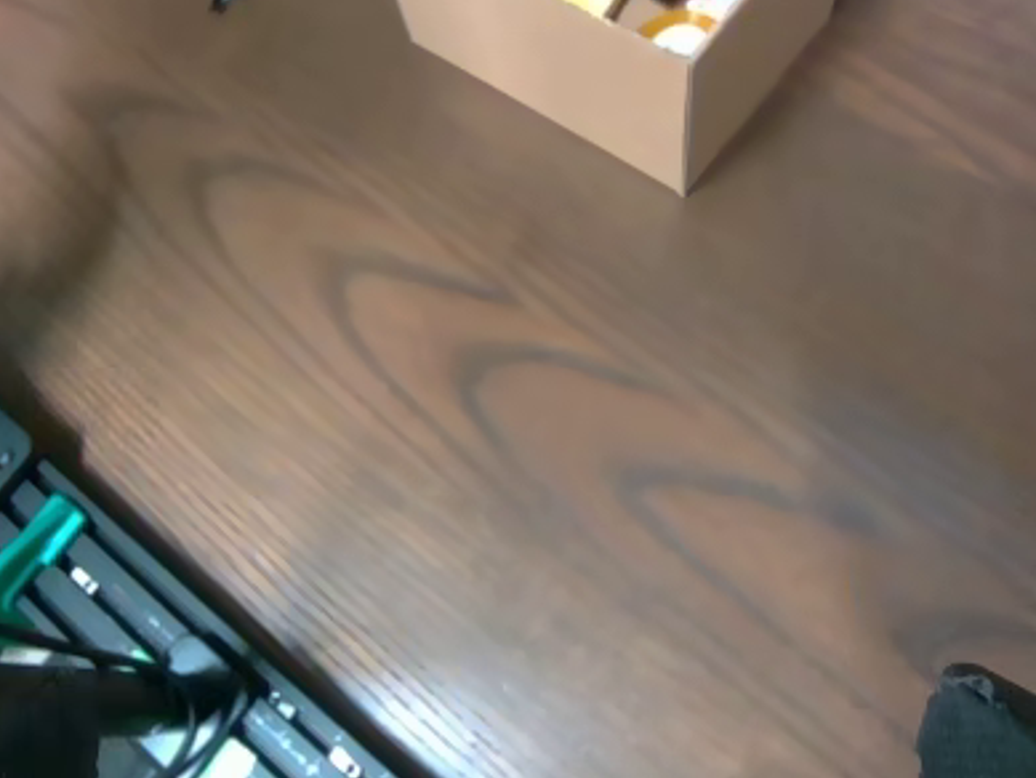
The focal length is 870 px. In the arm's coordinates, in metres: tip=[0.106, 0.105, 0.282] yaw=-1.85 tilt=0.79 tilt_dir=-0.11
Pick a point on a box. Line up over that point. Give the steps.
Box: at (659, 105)
Going straight down, the gripper lands at: (615, 733)
Gap right in the picture ≈ 0.033 m
Gap up in the picture ≈ 0.266 m
Picture right, in the arm's axes = (cos(yaw), sin(yaw)) = (cos(-1.85), sin(-1.85)) = (-0.276, -0.961)
Picture up, in the arm's axes = (-sin(yaw), cos(yaw)) = (0.961, -0.276)
Move = gap right * picture right + gap up * picture up = 0.033 * (-0.276, -0.961) + 0.266 * (0.961, -0.276) = (0.247, -0.105) m
Goal = tip + move = (0.106, 0.105) + (0.247, -0.105) = (0.353, 0.000) m
Distance to move = sqrt(0.247^2 + (-0.105)^2) = 0.268 m
Lined up before the move (within 0.02 m)? 0.268 >= 0.02, so no
